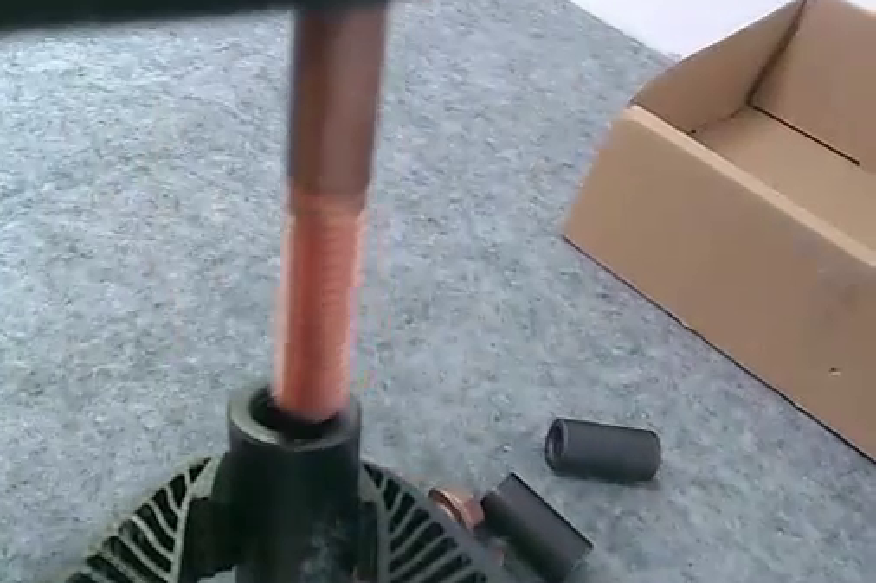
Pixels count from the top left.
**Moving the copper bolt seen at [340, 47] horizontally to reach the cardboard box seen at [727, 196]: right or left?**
right

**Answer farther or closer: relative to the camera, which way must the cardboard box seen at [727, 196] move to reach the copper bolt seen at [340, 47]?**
closer

